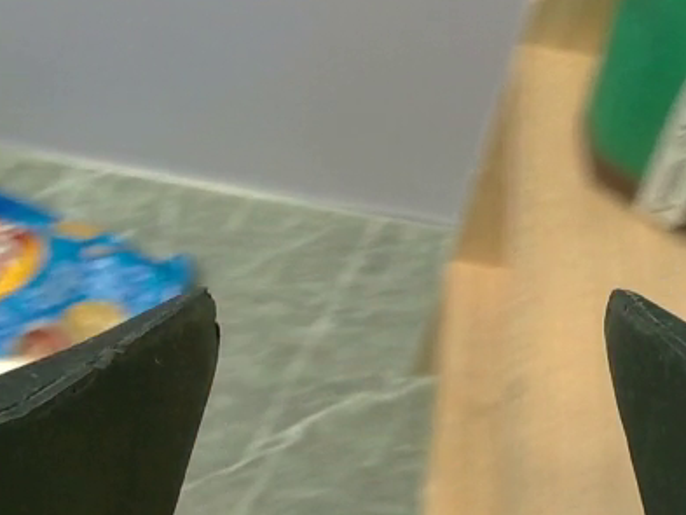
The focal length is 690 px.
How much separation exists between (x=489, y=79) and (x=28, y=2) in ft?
1.447

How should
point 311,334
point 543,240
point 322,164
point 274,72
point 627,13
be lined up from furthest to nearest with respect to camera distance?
point 322,164, point 311,334, point 274,72, point 543,240, point 627,13

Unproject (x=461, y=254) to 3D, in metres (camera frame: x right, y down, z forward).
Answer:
(0.093, -0.003, 0.528)

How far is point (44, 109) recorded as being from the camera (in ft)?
2.597

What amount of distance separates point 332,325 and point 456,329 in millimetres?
258

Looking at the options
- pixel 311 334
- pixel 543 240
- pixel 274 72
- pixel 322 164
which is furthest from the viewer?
pixel 322 164

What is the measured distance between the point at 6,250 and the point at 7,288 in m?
0.043

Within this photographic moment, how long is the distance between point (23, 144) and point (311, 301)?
0.395 meters

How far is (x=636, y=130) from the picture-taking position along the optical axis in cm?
26.3

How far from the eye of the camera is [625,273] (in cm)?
27.6

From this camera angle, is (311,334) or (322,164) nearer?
(311,334)

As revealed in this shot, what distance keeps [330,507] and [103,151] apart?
48.0cm

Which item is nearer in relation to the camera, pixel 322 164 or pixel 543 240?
pixel 543 240

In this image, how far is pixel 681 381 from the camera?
3.85 inches

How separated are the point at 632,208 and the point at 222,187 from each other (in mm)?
608

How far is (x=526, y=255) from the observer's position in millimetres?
279

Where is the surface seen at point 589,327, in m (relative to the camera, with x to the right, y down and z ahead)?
(0.096, 0.028, 0.261)

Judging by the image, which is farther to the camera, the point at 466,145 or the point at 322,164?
the point at 322,164

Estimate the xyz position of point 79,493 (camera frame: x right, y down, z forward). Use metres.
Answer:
(-0.035, 0.032, 0.099)

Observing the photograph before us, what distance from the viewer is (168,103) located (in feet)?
2.452

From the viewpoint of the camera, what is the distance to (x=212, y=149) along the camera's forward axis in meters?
0.796

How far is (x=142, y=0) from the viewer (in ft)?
2.114

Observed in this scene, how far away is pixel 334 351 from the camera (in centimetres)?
72.3
